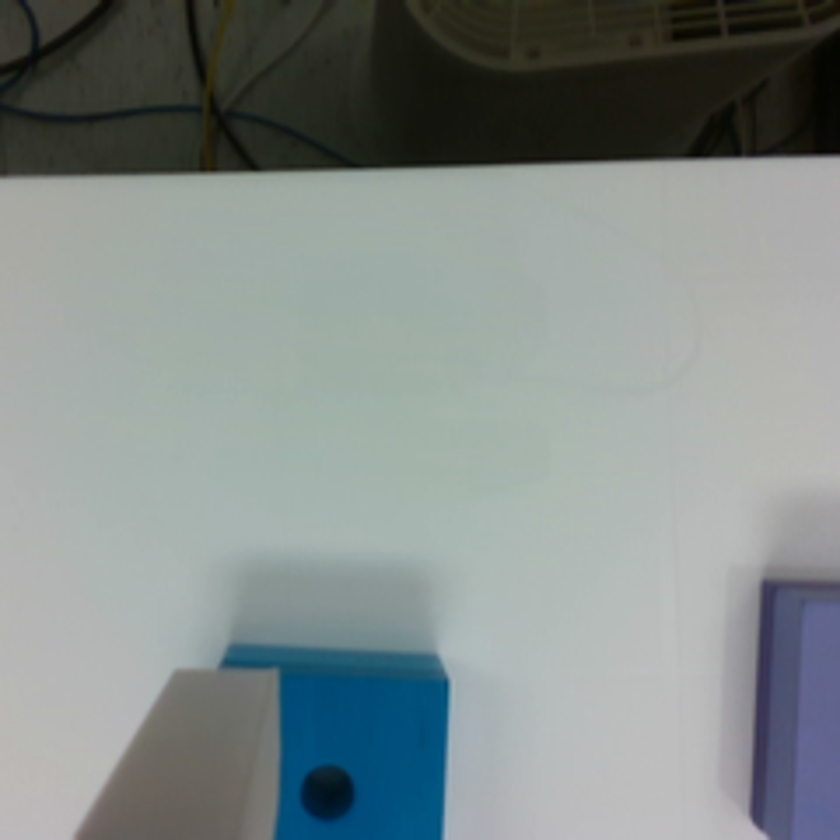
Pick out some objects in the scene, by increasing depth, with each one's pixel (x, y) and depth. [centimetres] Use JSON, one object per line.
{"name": "blue block", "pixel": [365, 736], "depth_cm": 31.0}
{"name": "black cable", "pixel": [733, 134], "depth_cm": 125.3}
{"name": "black cable", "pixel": [712, 131], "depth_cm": 125.5}

